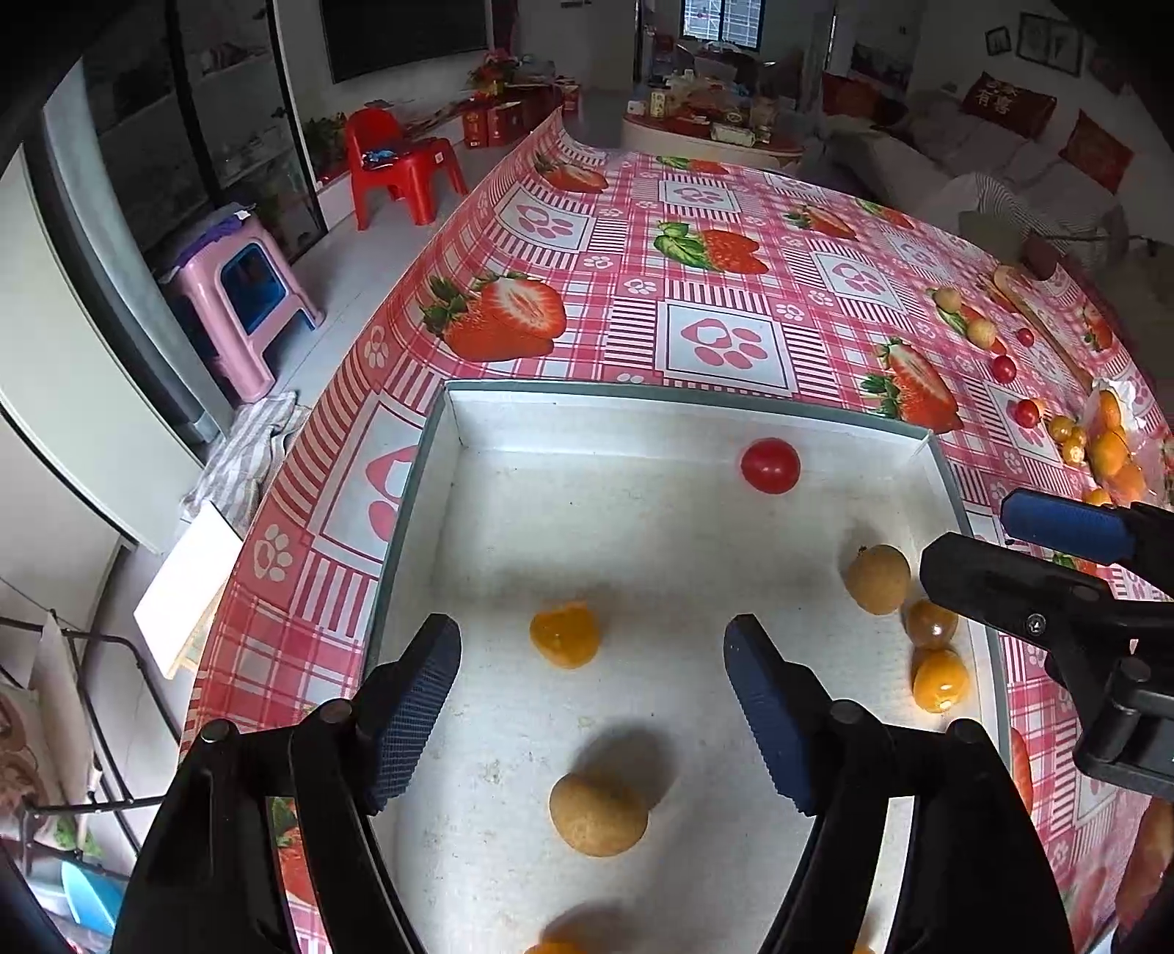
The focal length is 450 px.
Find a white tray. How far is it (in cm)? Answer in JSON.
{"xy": [661, 397], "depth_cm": 16.1}
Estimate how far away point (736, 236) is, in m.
0.31
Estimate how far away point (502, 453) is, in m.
0.18
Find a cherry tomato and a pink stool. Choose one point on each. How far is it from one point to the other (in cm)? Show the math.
Cherry tomato: pixel (769, 464), depth ≈ 16.5 cm
Pink stool: pixel (243, 309), depth ≈ 87.4 cm
Difference across the image ≈ 113.2 cm
Depth difference = 87.4 - 16.5 = 70.9 cm
Straight-line distance = √(difference across the image² + depth difference²) = √(113.2² + 70.9²) = 133.6 cm
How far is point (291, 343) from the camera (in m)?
1.08
